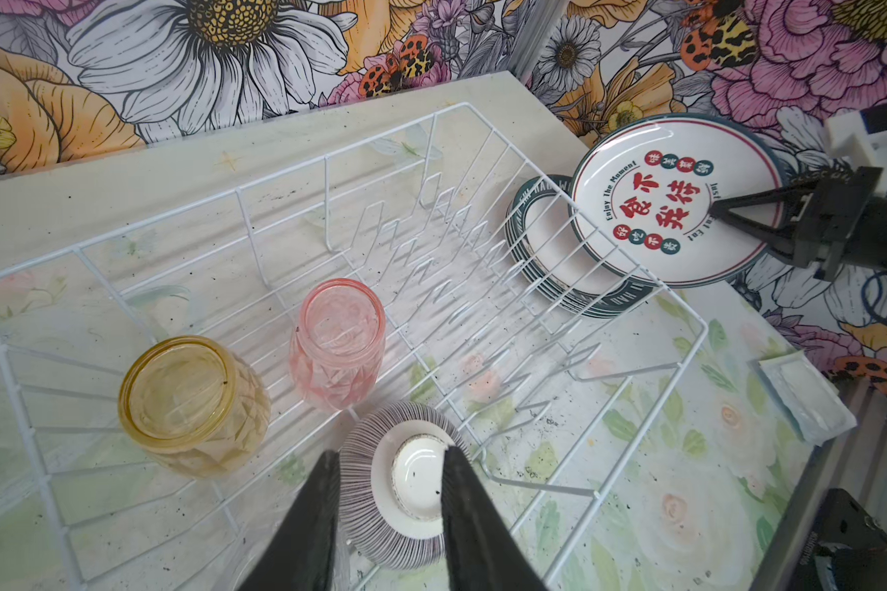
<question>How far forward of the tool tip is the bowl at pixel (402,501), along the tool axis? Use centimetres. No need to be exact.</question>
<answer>Around 8 centimetres forward.</answer>
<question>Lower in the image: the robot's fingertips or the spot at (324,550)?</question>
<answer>In the image, the spot at (324,550) appears lower than the robot's fingertips.</answer>
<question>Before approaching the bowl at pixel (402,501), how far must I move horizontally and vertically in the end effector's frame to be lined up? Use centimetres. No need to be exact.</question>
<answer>To line the gripper up with the bowl at pixel (402,501) in its own frame, it should move 1 centimetre to the right and 14 centimetres down.</answer>
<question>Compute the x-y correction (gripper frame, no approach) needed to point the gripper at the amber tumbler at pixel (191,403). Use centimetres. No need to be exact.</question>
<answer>You'd move 11 centimetres to the left and 6 centimetres down.</answer>
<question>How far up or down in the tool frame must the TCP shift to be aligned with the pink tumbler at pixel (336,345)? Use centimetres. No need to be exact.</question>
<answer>In the gripper's frame, the vertical correction needed to align with the pink tumbler at pixel (336,345) is 6 centimetres down.</answer>
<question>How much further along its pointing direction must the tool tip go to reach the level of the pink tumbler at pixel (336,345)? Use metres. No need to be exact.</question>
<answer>0.13 metres in the pointing direction.</answer>
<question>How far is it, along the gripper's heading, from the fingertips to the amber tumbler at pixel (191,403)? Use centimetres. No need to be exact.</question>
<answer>Around 9 centimetres forward.</answer>
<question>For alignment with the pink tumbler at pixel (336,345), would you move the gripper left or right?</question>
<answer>I'd say left.</answer>
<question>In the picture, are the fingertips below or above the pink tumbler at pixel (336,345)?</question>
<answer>In the picture, the fingertips are below the pink tumbler at pixel (336,345).</answer>
